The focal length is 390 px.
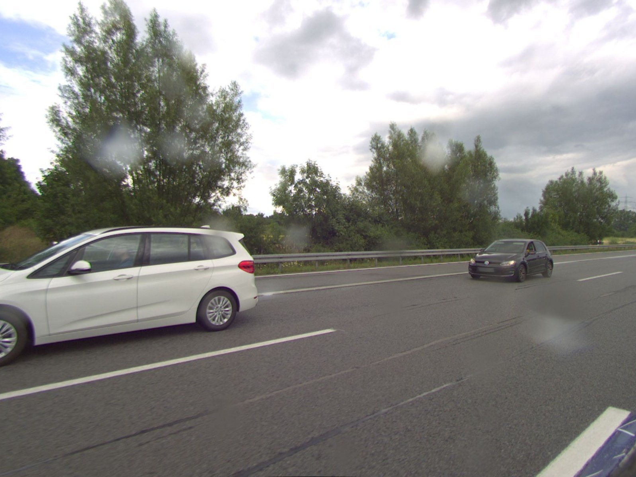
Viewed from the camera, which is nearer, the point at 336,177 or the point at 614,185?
the point at 336,177

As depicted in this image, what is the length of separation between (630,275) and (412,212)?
1411 centimetres

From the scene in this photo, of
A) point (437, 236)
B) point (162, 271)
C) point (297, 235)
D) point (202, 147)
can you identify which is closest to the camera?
point (162, 271)

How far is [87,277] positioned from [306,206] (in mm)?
19592

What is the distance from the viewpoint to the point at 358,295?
389 inches

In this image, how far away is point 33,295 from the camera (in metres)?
4.63

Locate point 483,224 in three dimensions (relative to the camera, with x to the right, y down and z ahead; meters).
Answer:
(13.88, -1.12, 33.28)

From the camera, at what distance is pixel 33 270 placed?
485 centimetres

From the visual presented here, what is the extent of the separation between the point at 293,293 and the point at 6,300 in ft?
20.4

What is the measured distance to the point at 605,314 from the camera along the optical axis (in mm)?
7551

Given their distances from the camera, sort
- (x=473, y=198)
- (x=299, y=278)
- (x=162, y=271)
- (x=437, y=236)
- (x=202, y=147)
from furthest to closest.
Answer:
(x=473, y=198) → (x=437, y=236) → (x=202, y=147) → (x=299, y=278) → (x=162, y=271)

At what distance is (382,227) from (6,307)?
22.0 meters

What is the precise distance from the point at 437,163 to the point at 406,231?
643 cm

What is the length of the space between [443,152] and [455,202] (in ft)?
12.1

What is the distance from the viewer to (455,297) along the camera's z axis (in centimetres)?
976

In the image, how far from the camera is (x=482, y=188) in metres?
31.8

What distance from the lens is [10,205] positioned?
33.9m

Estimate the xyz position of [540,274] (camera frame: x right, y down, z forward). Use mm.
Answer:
(8638, 1358, 15409)

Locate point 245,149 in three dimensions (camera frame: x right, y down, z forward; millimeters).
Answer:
(-2877, -3396, 15577)

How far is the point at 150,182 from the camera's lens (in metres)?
15.3

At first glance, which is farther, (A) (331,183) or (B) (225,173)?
(A) (331,183)

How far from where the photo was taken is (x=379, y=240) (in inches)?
907

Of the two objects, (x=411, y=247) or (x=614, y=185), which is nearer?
(x=411, y=247)
